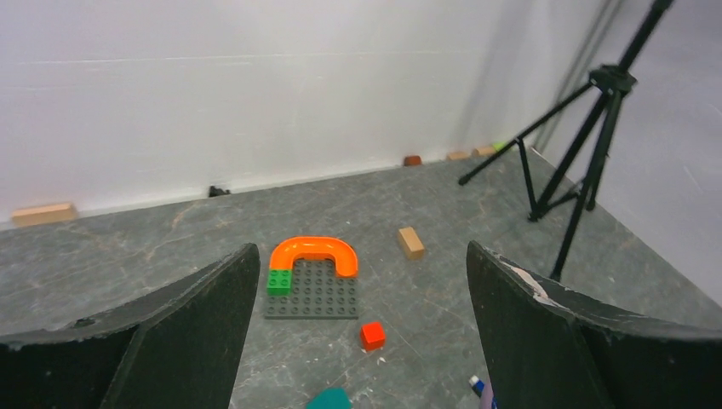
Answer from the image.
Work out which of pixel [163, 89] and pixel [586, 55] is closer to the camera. Pixel [163, 89].
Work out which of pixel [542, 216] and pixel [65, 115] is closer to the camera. Pixel [65, 115].
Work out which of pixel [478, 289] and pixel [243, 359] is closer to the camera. Pixel [478, 289].
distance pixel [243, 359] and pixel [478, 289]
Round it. 41 centimeters.
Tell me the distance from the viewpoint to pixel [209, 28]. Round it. 51 centimeters.
